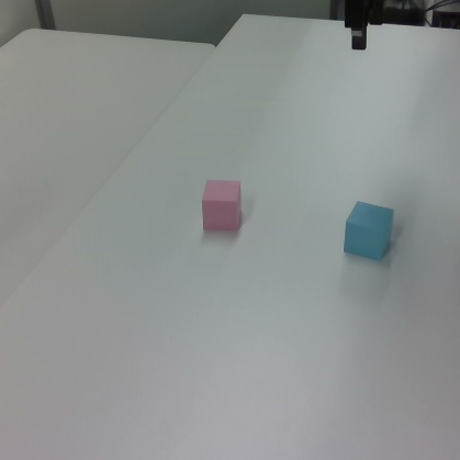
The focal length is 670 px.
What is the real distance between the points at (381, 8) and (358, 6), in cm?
12.5
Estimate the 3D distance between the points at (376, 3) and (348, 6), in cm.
12.3
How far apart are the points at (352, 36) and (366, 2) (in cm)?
5.3
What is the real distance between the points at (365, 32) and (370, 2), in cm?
4.4
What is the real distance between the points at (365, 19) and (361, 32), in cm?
2.1
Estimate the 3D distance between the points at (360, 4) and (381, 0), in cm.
12.1
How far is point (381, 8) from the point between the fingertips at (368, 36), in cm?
5.4
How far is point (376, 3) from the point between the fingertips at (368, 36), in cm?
5.8
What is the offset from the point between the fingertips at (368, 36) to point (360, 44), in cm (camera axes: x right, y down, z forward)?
-2.4, 2.3, -4.8
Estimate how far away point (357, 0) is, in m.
0.975
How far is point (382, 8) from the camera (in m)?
1.082
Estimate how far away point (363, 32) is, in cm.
102.2
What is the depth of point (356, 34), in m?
1.024
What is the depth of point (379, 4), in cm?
108.2
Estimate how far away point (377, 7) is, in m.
1.086
